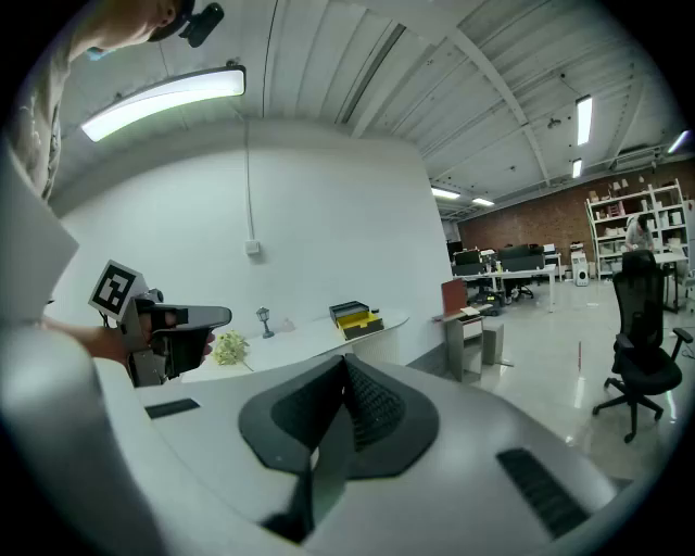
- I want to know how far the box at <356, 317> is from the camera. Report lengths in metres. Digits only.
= 0.92
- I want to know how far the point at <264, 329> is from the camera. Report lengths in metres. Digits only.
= 1.00
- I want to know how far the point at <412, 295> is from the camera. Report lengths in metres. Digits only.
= 1.51
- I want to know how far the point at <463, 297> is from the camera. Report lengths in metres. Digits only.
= 1.81
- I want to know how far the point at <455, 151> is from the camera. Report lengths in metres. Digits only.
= 1.96
